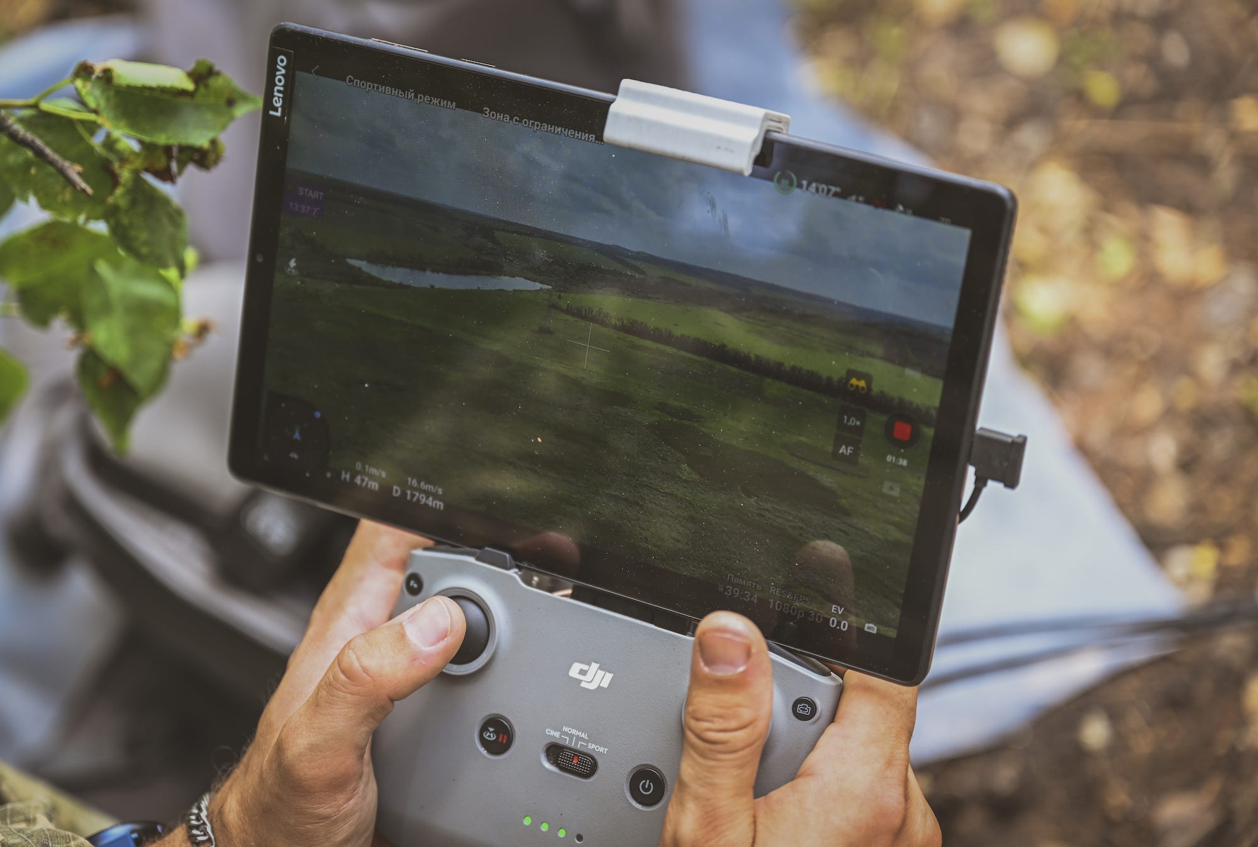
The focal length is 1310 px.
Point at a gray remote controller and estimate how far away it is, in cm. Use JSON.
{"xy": [556, 720], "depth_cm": 42.6}
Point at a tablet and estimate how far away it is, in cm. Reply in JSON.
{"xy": [614, 346], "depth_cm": 41.4}
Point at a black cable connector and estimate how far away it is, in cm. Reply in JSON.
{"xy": [994, 463], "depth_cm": 39.9}
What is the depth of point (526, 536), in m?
0.442
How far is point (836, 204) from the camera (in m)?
0.390
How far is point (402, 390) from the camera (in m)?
0.441
